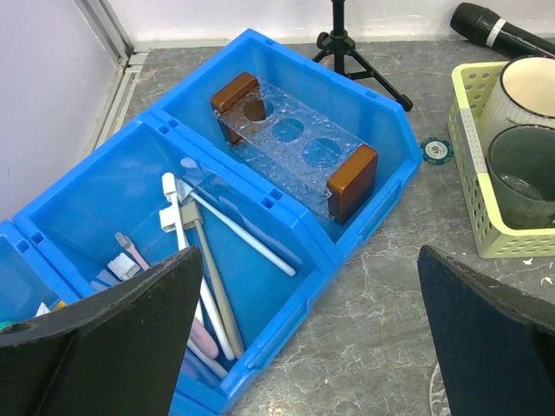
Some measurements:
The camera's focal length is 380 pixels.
Given point (115, 101) and point (527, 36), return the one closer to the camera. Answer in JSON.
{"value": "point (527, 36)"}

Verify: point (543, 342) has smaller depth from the camera than point (427, 83). Answer in JSON.
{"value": true}

Estimate how far from the lens point (393, 21) is. (Unit: cm) Answer in JSON.
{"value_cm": 55.2}

Checking: how far is point (139, 243) from my camera right now, in cm? Answer in JSON.
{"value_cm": 44.0}

How far off is point (543, 29) from whoever took this picture, in cm? Answer in JSON.
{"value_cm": 52.5}

